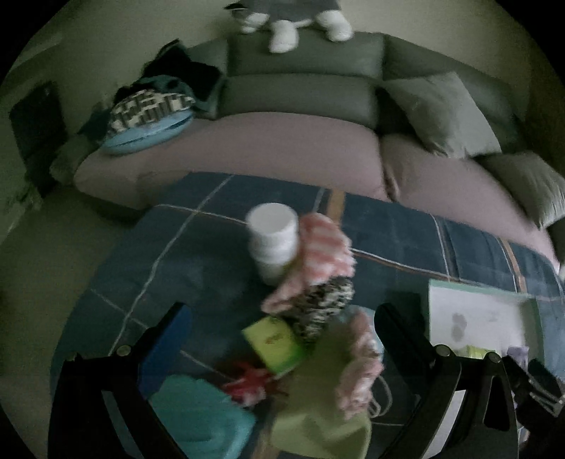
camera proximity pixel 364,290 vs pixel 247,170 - Pixel 364,290
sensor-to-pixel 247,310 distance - 9.8 in
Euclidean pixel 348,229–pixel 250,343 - 8.7 in
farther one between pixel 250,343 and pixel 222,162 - Pixel 222,162
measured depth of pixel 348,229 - 12.9 in
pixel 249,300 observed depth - 10.2 in
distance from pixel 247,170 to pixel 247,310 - 13.7 in
